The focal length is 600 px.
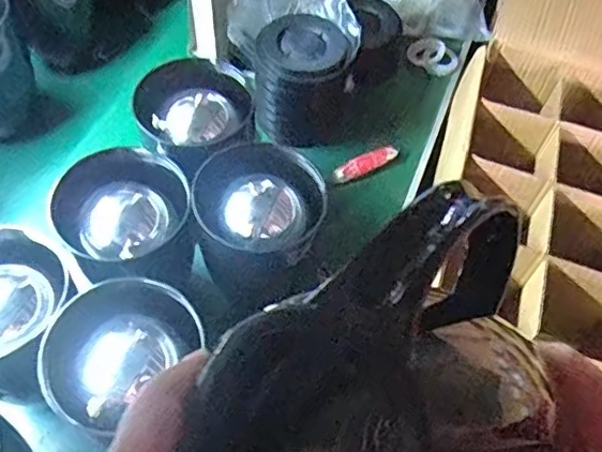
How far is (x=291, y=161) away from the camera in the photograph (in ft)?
2.032

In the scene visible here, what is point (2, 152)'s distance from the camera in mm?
820

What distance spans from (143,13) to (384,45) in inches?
15.54

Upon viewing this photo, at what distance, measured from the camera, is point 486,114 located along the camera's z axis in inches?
32.63

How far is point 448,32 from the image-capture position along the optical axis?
1.025 metres

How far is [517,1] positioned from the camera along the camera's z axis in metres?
1.047

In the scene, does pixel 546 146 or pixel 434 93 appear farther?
pixel 434 93

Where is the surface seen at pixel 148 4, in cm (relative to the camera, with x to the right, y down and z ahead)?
(-24.8, -36.0, 97.9)

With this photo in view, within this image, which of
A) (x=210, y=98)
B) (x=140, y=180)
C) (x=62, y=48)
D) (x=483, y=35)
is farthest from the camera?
(x=483, y=35)

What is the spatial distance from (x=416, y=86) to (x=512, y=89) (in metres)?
0.147

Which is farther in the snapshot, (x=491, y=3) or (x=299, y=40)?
(x=491, y=3)

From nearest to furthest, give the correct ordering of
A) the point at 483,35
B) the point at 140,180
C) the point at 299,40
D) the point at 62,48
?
the point at 140,180
the point at 299,40
the point at 62,48
the point at 483,35

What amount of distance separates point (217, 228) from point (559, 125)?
0.482m

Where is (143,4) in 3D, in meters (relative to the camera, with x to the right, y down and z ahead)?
(-0.255, -0.357, 0.971)

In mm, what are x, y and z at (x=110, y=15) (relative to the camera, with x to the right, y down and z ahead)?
(-296, -327, 935)

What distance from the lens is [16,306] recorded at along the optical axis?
53.7 centimetres

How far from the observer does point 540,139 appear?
2.664 ft

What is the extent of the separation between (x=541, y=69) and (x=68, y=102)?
712mm

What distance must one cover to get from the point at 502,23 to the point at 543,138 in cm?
38.8

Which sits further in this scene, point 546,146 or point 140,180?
point 546,146

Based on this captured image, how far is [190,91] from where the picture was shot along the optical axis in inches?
26.70

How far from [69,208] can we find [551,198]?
550mm

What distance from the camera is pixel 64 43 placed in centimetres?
90.1
